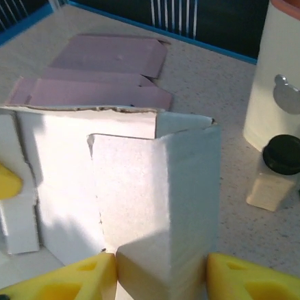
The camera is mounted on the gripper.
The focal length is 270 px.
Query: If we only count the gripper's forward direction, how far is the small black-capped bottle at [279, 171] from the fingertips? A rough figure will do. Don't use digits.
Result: one hundred seventy-three millimetres
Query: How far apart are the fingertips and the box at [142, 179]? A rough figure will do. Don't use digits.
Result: thirty-six millimetres
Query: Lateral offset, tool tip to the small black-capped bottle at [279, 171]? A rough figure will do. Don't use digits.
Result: right by one hundred twenty-two millimetres
